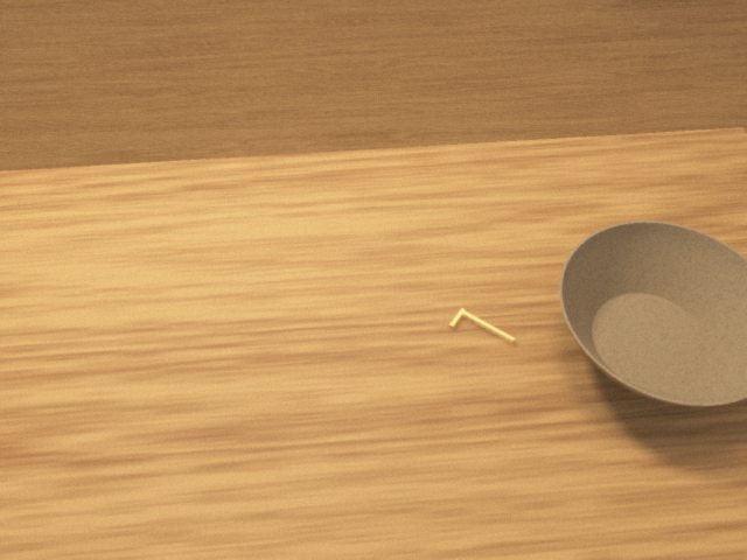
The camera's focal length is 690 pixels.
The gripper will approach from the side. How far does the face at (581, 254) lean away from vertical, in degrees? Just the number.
28

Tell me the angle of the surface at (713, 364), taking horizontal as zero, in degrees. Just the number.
48

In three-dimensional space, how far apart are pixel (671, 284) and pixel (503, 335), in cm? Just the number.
13.0

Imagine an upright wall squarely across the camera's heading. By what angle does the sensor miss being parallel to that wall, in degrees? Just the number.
53

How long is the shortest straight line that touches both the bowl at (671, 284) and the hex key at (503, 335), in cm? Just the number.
4.1

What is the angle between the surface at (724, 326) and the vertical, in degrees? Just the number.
40

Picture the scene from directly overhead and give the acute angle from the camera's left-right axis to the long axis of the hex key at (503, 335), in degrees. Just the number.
34

